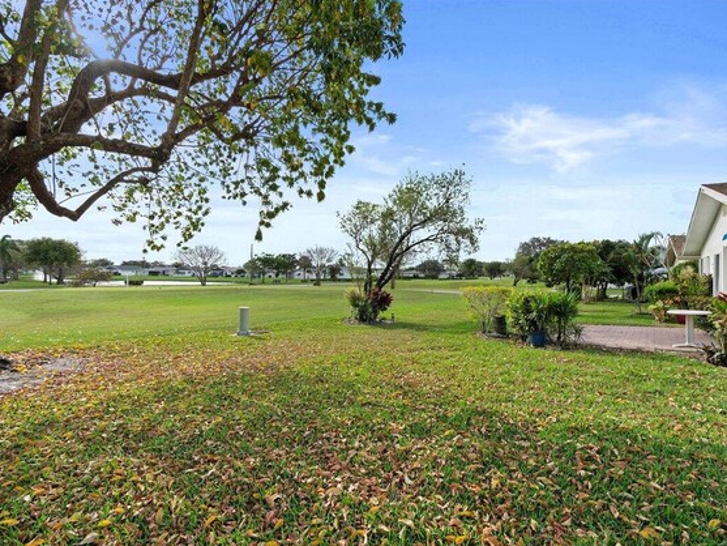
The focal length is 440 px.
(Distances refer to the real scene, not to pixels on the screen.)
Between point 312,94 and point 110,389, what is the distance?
546 cm

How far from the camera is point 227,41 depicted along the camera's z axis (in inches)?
288

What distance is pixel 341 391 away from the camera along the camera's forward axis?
21.9 ft

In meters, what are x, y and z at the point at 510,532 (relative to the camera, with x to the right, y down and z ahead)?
(1.03, 1.80, 3.04)

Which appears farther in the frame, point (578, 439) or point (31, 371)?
point (31, 371)

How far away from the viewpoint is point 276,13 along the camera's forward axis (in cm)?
744

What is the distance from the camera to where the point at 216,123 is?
9.01 metres

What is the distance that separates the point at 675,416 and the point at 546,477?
2.89 metres

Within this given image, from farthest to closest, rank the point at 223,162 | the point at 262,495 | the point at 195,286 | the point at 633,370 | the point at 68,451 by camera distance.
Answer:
the point at 195,286, the point at 223,162, the point at 633,370, the point at 68,451, the point at 262,495

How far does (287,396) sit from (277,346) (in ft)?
17.5

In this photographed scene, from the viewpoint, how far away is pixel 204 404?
19.9 feet

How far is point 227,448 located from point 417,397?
2.77 meters

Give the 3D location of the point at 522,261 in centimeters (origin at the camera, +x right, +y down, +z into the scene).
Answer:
(2161, -150, 5913)

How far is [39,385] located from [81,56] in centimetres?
535

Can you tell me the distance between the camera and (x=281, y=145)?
6.90 metres

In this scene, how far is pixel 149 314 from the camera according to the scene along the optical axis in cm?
2348

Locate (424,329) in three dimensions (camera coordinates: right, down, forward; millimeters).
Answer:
(2207, 2030, 15737)

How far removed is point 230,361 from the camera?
9414 millimetres

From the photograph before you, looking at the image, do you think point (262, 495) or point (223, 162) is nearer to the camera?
point (262, 495)

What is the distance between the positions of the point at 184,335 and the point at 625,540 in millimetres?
13393

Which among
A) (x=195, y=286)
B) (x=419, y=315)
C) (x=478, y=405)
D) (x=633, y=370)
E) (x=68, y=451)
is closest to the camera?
(x=68, y=451)

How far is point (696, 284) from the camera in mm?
17606

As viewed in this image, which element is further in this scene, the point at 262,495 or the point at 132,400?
the point at 132,400
